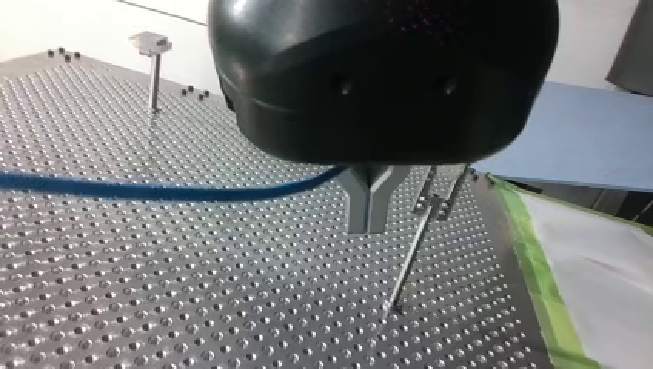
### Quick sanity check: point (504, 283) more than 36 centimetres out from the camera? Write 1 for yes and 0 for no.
1

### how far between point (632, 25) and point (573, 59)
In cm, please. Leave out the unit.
16.4

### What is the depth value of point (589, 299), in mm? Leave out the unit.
562

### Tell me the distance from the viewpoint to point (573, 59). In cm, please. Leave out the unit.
137.5

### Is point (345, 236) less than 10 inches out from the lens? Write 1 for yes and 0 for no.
0

